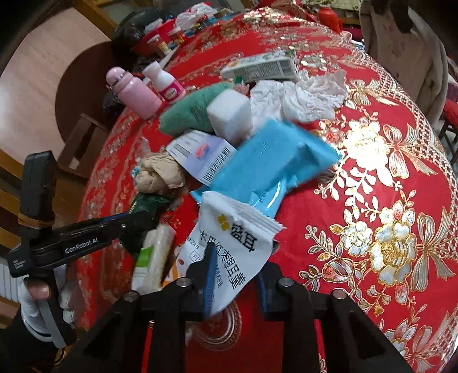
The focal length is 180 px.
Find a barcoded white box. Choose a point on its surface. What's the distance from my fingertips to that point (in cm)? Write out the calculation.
Where the fingertips would meet: at (231, 252), depth ≈ 12.9 cm
Barcoded white box: at (200, 151), depth ≈ 17.8 cm
Ahead = object depth - fingertip depth = 17.8 - 12.9 = 4.9 cm
Right of the fingertips ≈ -3.2 cm
Down from the fingertips ≈ -9.0 cm
Total distance = √(ahead² + right² + down²) = √(4.9² + (-3.2)² + (-9.0)²) = 10.7 cm
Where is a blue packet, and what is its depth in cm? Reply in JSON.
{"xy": [274, 160], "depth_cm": 13.6}
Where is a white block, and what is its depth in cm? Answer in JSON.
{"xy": [229, 117], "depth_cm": 14.7}
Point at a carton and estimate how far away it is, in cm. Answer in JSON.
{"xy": [263, 67], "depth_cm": 19.1}
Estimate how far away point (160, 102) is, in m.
0.365
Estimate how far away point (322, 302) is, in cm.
6.3
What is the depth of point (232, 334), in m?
0.122
